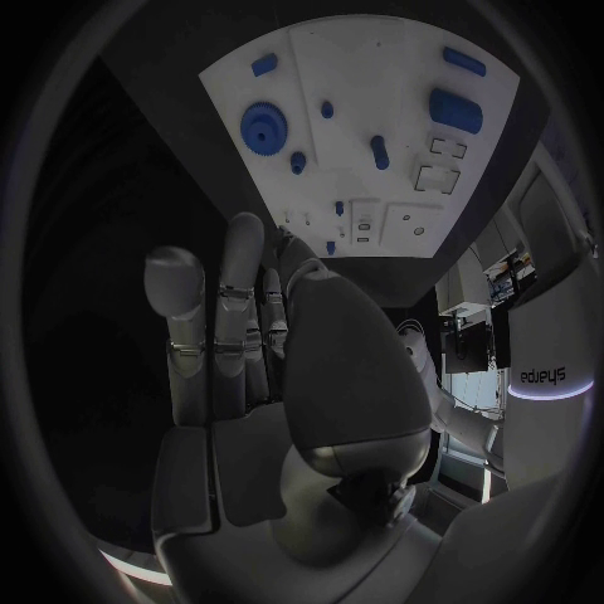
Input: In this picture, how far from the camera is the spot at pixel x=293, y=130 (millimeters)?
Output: 178 millimeters
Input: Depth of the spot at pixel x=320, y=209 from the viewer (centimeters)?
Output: 30.2 centimeters
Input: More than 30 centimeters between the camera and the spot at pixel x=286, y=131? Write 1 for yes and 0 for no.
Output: 0
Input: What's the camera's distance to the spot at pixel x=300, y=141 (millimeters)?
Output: 192 millimeters
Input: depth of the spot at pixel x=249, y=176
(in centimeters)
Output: 25.1 centimeters
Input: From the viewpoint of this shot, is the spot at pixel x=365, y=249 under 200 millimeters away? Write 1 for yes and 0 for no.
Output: 0
